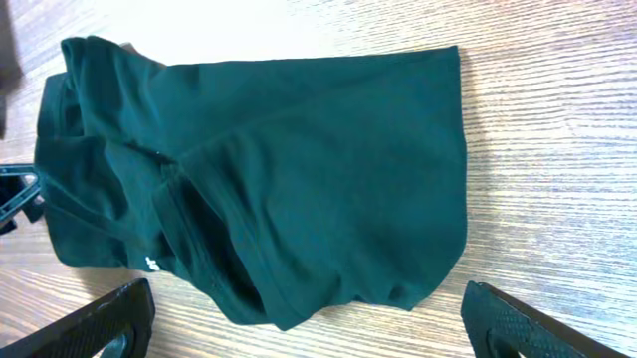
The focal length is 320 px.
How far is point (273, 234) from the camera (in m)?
0.210
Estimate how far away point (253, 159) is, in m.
0.222
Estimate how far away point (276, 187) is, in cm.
21.3
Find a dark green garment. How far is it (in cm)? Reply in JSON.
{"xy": [257, 177], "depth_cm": 21.9}
